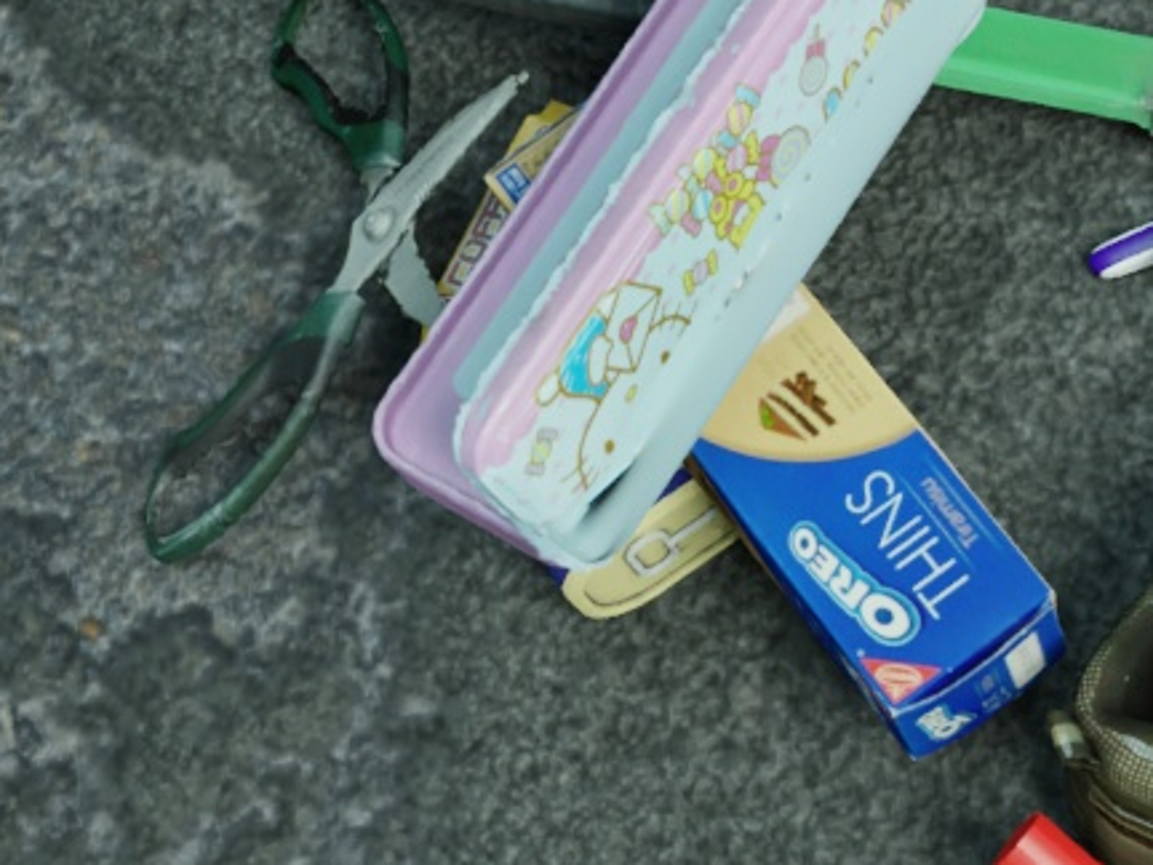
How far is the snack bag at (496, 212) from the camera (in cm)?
81.5
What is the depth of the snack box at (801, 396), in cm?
69.1
